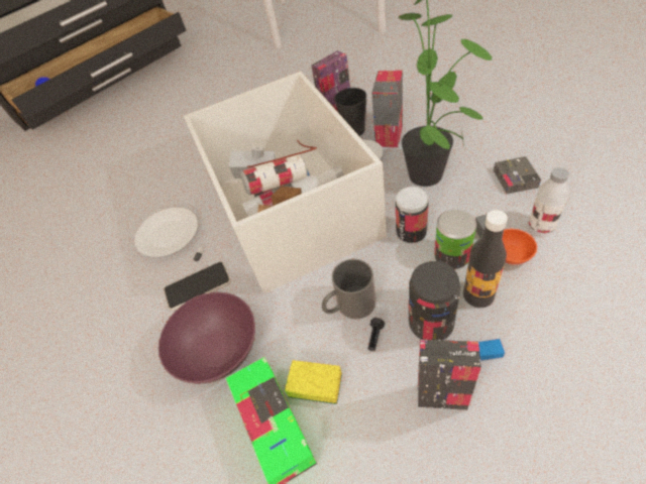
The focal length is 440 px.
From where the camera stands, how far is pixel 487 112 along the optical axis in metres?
1.22

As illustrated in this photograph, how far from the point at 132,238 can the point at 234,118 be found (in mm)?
395

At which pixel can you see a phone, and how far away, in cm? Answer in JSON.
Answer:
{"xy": [197, 284], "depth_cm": 98.5}

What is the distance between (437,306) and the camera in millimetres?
726

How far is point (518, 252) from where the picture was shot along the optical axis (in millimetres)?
920

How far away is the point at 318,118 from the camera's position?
1.07 m

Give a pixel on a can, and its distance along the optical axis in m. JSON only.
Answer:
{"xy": [454, 238], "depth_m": 0.841}

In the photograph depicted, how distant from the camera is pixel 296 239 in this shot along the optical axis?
0.88m

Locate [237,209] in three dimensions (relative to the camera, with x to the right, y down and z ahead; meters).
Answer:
(-0.216, -0.083, 1.124)

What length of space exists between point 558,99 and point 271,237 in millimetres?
913

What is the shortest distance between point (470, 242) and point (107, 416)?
30.12 inches

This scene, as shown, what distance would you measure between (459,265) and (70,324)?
0.85 metres

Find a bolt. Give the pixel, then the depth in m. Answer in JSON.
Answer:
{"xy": [374, 334], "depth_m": 0.836}

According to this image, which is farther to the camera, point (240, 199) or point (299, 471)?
point (240, 199)

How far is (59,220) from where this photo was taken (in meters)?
1.20

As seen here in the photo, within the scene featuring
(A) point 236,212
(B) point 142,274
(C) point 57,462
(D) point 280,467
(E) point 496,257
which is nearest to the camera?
(D) point 280,467

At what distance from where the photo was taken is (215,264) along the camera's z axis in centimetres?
101.4

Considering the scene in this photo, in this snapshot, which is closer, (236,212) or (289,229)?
(289,229)

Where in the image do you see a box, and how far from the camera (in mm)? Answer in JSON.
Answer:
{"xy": [388, 108], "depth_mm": 1095}

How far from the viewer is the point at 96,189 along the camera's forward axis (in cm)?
126.3

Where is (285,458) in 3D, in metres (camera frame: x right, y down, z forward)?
(-0.058, 0.334, 0.684)
